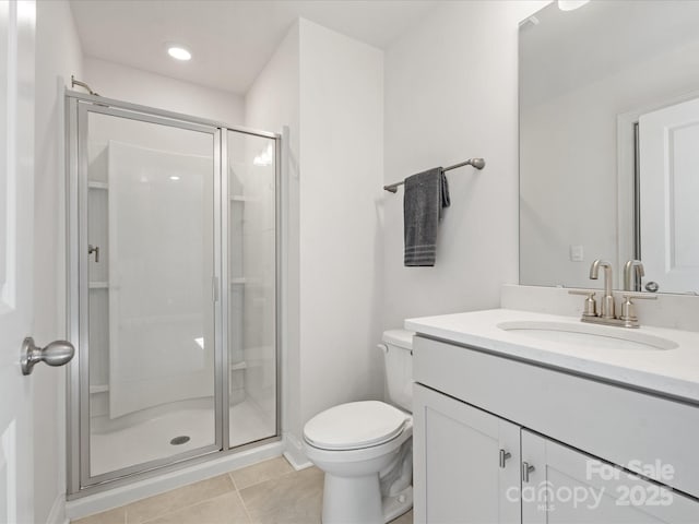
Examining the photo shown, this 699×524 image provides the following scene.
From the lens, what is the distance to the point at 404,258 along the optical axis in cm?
186

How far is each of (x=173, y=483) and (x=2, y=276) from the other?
1604 mm

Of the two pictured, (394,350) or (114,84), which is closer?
(394,350)

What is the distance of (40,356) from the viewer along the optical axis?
1.95ft

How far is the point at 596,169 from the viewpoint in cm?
122

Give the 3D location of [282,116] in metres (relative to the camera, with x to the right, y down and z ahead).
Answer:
(-0.41, -0.89, 2.13)

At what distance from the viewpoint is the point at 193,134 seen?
188 cm

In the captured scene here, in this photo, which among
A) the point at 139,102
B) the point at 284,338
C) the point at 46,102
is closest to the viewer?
the point at 46,102

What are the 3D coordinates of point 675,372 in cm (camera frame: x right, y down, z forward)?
(59, 20, 63)

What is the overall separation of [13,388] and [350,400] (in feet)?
5.54

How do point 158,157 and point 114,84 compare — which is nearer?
point 158,157

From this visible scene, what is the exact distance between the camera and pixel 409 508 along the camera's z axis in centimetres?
154

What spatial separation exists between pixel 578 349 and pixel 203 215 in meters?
1.79

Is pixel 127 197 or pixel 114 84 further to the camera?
pixel 114 84

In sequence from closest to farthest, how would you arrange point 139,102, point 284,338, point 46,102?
point 46,102 < point 284,338 < point 139,102

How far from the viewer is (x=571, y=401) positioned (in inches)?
29.5

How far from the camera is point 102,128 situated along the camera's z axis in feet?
5.46

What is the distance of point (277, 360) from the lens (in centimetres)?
207

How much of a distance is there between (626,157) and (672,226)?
0.86 feet

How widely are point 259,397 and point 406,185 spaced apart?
1486mm

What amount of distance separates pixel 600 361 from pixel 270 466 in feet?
5.78

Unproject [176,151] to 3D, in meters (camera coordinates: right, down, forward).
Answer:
(-0.91, -0.59, 1.85)

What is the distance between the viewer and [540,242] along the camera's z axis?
1374mm
